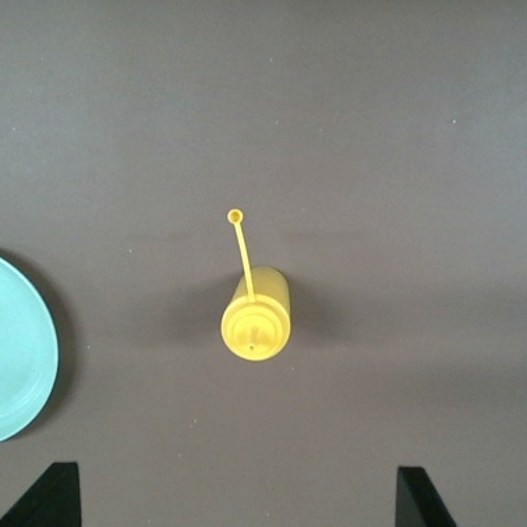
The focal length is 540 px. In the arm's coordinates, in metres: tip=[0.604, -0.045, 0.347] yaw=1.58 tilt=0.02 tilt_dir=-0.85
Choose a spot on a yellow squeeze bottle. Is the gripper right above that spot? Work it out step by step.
Yellow squeeze bottle: pixel (257, 312)
Going straight down, the gripper lands at: (263, 333)
Error right in the picture: about -0.005 m
Error up in the picture: about 0.014 m
Picture right, in the arm's axes = (cos(yaw), sin(yaw)) = (cos(1.58), sin(1.58)) = (-0.009, 1.000)
Picture up, in the arm's axes = (-sin(yaw), cos(yaw)) = (-1.000, -0.009)
Move = error right * picture right + error up * picture up = -0.005 * (-0.009, 1.000) + 0.014 * (-1.000, -0.009) = (-0.014, -0.005) m
New position = tip + move = (0.604, -0.045) + (-0.014, -0.005) = (0.590, -0.050) m
Distance to move = sqrt((-0.014)^2 + (-0.005)^2) = 0.015 m
Lined up (within 0.02 m)? 0.015 < 0.02, so yes
